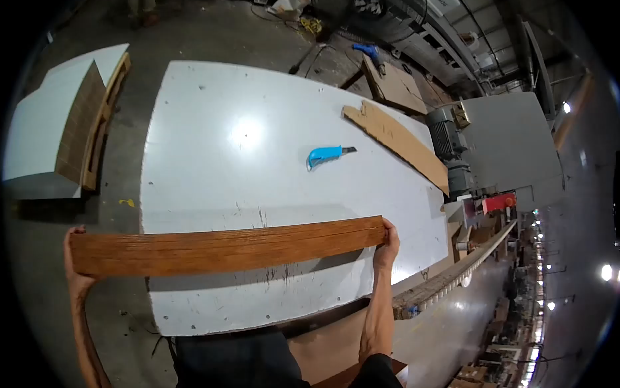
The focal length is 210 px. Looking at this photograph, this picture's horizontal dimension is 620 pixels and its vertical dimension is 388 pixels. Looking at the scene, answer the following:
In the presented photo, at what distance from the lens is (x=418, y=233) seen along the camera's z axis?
752 mm

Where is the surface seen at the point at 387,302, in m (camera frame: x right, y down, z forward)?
(0.187, 0.264, 0.427)

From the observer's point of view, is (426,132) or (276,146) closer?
(276,146)

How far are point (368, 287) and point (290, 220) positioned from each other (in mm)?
327

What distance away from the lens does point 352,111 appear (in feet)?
2.150

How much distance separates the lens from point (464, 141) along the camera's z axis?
99.4cm

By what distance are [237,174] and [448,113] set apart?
1308 millimetres

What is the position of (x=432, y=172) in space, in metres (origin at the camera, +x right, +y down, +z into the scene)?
(0.591, -0.109, 0.872)

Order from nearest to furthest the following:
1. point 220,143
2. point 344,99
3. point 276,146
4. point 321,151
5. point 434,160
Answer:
point 220,143 < point 276,146 < point 321,151 < point 344,99 < point 434,160

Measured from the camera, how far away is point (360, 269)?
0.570 m

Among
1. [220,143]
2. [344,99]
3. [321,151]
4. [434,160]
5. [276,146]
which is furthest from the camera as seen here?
[434,160]

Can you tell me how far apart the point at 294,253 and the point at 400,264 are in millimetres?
456

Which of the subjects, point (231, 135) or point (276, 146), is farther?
point (276, 146)

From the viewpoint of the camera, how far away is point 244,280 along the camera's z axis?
1.338ft

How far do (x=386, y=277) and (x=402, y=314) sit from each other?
0.166 metres

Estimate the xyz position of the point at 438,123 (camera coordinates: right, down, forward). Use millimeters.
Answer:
(784, -436, 1037)

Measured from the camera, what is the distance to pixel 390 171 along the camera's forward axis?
28.00 inches

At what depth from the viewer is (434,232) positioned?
2.646ft

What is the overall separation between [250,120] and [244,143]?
0.220 feet

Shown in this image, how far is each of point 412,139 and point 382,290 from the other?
0.668m

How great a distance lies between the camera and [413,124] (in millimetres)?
877

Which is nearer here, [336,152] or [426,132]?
[336,152]

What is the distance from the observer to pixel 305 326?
45.88 inches
